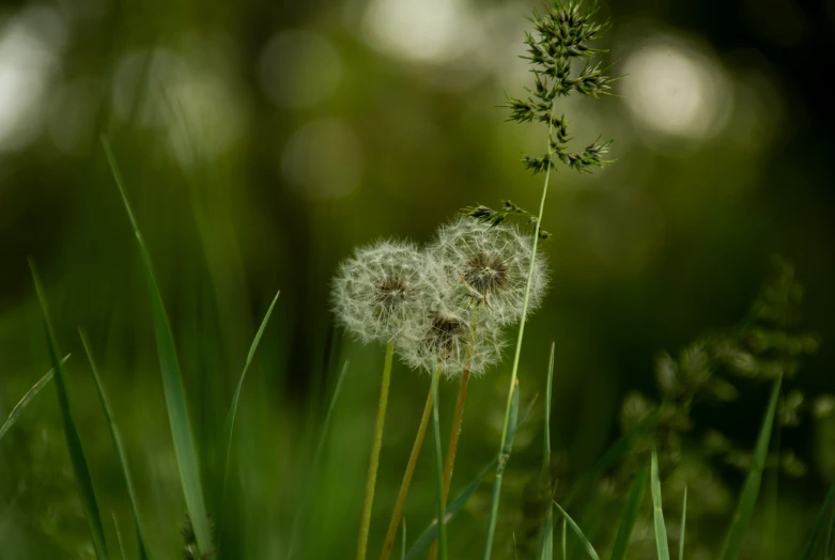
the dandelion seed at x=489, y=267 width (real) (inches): 1.9
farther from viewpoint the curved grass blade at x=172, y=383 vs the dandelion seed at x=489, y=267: dandelion seed
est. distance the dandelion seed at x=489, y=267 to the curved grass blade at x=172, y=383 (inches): 5.4
